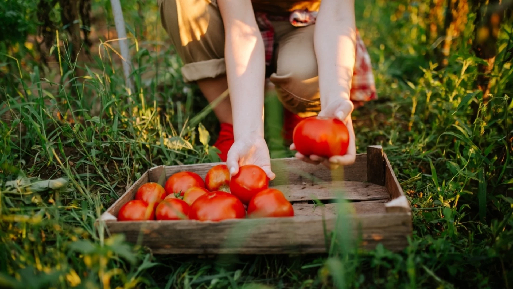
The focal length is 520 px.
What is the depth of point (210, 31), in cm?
117.5
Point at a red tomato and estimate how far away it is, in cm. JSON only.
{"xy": [321, 137], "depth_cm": 86.4}
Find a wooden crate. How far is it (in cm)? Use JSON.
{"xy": [285, 233], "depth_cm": 80.1}
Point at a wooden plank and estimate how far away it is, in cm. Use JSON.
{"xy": [262, 233], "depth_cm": 80.5}
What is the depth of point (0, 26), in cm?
118.9
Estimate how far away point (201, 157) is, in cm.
119.8
